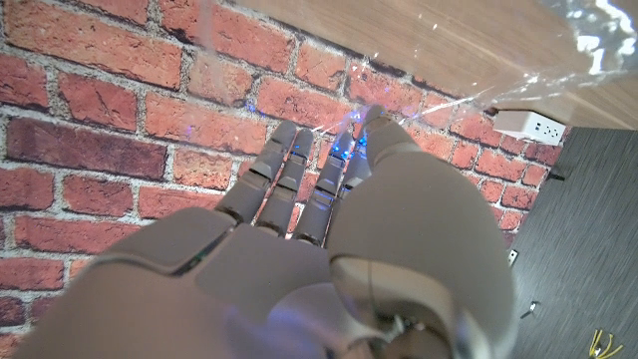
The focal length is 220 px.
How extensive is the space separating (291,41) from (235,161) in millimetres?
210

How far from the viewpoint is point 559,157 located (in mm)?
1469

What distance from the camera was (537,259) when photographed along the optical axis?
1496mm

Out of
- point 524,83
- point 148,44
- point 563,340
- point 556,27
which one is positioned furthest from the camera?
point 563,340

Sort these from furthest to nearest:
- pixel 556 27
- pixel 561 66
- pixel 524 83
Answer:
pixel 524 83 > pixel 561 66 > pixel 556 27

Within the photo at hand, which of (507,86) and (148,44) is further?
(507,86)

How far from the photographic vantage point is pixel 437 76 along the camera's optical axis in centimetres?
42.7

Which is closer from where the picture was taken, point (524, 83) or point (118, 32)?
point (118, 32)

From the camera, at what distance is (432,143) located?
0.523 metres

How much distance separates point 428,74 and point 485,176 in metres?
0.357

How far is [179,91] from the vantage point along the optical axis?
0.340m

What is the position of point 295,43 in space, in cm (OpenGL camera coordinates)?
(-4.6, 22.3, -37.2)

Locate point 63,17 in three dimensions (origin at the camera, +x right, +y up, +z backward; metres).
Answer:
(-0.331, 0.200, -0.283)

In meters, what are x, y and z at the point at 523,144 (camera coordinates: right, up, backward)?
(0.566, 0.113, -0.625)

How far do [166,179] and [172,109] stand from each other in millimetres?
106

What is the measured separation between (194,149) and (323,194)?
328mm

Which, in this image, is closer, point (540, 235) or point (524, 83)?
point (524, 83)

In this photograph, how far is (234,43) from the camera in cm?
34.6

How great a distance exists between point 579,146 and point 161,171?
2.150 metres

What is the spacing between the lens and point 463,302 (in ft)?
0.129

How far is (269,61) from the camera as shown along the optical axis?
0.367 metres

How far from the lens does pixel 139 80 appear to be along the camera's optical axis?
0.322m

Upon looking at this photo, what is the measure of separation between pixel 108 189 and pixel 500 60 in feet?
1.988
